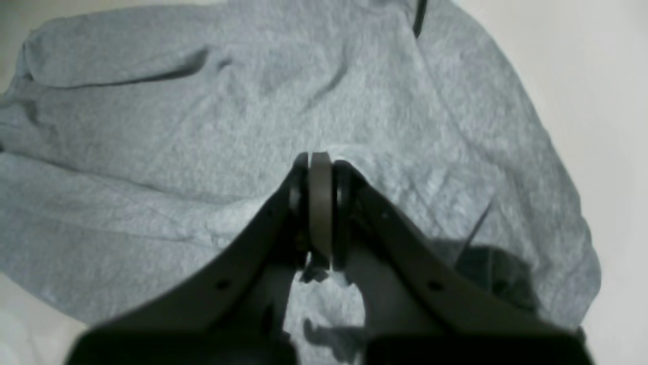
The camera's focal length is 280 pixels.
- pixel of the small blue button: not found
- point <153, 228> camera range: 25.1 cm
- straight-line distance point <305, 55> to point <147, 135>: 18.2 cm
